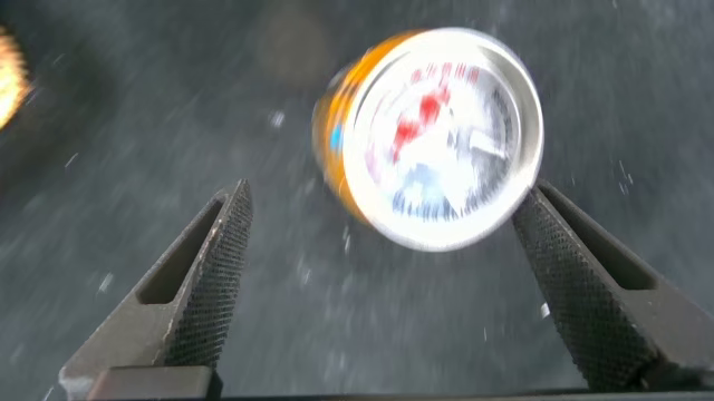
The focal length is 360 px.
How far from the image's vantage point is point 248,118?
174 millimetres

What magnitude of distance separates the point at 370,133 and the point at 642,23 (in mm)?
204

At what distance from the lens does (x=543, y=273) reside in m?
0.102

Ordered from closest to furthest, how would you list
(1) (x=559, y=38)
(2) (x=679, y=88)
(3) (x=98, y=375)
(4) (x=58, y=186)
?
(3) (x=98, y=375) < (4) (x=58, y=186) < (1) (x=559, y=38) < (2) (x=679, y=88)

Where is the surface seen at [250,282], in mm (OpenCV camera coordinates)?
(-54, 45, 194)

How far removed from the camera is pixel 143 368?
0.062m

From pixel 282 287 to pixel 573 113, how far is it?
193 mm

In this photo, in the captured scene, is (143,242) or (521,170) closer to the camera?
(521,170)

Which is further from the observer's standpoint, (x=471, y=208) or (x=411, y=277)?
(x=411, y=277)

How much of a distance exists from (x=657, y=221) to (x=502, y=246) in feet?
0.369

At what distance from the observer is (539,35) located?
191 mm

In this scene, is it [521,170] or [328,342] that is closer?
[521,170]

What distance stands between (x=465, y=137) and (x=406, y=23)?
10.3 centimetres

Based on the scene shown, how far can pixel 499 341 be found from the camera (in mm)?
235

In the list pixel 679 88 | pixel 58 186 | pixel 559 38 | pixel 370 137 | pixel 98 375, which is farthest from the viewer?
pixel 679 88

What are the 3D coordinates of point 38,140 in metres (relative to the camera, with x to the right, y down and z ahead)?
(-0.140, -0.026, 0.160)

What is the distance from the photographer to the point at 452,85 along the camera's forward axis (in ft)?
0.320

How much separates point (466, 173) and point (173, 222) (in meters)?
0.145

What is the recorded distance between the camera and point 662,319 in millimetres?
68

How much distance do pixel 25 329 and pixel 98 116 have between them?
0.376 feet

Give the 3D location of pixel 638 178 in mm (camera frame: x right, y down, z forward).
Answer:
(182, -13, 225)

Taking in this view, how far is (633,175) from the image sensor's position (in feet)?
0.732

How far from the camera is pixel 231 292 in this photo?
9.9cm
